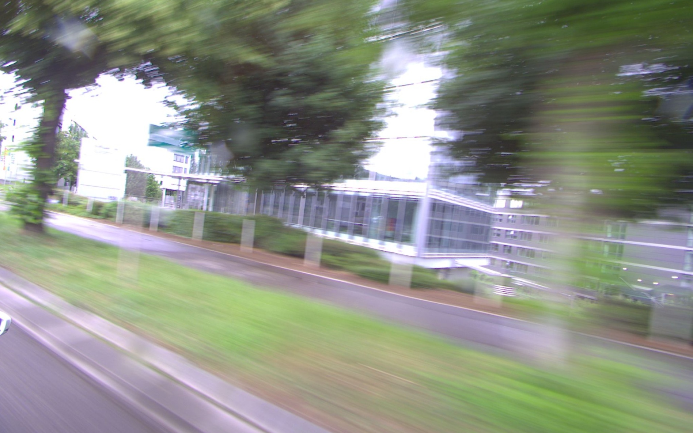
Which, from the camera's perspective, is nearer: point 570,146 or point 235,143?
point 570,146

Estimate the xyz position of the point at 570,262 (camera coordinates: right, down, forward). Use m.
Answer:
(1.61, 0.32, 2.57)

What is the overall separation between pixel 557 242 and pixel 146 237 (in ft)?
41.9

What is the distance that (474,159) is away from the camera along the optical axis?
9294 mm

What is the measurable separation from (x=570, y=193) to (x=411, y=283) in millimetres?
5944

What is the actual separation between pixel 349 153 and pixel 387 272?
18.5 feet

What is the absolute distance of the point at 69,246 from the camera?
753 cm

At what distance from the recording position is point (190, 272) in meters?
6.75

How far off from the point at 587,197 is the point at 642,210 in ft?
22.2

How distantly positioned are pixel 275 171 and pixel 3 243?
5.87 metres

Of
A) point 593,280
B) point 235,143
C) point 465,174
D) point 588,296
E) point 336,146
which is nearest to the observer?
point 593,280

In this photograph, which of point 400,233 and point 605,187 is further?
point 400,233

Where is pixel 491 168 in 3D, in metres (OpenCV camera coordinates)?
(3.51, -1.12, 8.75)

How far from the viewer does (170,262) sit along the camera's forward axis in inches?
296

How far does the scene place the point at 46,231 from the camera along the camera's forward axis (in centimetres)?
823

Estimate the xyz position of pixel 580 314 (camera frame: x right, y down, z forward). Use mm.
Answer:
(1696, 684, 2590)

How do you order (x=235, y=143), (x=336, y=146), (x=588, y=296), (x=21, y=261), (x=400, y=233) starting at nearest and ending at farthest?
(x=588, y=296) < (x=21, y=261) < (x=235, y=143) < (x=336, y=146) < (x=400, y=233)

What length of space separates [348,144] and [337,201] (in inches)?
677

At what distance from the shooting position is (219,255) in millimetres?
10483

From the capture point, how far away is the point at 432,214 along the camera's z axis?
80.2 feet

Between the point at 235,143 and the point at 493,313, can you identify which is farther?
the point at 235,143

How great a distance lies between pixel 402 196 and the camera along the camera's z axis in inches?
953

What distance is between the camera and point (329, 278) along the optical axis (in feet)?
29.5
